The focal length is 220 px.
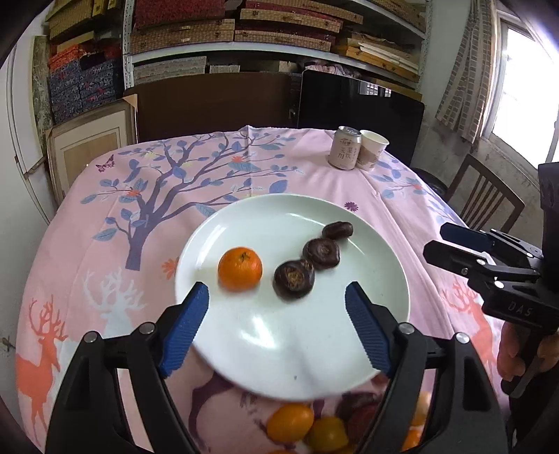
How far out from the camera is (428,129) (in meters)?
1.180

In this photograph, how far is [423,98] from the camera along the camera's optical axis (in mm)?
1101

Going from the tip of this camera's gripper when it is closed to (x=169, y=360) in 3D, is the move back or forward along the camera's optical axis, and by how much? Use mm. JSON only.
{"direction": "back", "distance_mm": 68}

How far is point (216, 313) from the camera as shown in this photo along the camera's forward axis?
0.198 metres

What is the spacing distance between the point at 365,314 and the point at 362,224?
0.698ft

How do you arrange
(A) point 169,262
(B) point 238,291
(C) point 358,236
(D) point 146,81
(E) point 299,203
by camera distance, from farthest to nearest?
(D) point 146,81 → (E) point 299,203 → (C) point 358,236 → (A) point 169,262 → (B) point 238,291

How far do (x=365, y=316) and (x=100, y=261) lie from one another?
12.20 inches

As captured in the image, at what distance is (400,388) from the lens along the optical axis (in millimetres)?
44

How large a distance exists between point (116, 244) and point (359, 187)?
0.446m

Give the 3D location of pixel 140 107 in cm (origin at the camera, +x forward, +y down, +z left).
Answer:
(80.0, -62.4, 68.9)

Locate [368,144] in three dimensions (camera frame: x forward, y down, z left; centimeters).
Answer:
(42.4, -19.1, -20.7)

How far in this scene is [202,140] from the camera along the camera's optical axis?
48.7 centimetres

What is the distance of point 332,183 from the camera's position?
1.350 feet

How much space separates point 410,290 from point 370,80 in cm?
136.0

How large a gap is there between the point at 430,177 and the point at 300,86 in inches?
42.28

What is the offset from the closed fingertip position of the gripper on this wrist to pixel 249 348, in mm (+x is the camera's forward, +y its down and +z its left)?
(48, 76, 25)

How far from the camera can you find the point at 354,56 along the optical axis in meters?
0.857

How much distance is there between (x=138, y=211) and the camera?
0.985ft

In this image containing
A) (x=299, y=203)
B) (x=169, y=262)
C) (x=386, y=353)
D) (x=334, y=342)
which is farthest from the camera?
(x=299, y=203)

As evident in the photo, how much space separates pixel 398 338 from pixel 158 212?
340 millimetres

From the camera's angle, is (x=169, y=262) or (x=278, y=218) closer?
(x=169, y=262)

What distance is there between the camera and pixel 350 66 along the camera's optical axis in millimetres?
1021

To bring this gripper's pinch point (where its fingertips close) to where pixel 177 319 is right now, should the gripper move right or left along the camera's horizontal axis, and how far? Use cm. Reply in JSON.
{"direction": "left", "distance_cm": 4.2}

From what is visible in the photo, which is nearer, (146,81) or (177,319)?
(177,319)

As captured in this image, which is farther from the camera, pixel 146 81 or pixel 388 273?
pixel 146 81

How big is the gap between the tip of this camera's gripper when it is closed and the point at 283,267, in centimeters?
9.3

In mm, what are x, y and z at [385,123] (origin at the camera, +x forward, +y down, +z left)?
(1128, -684, -699)
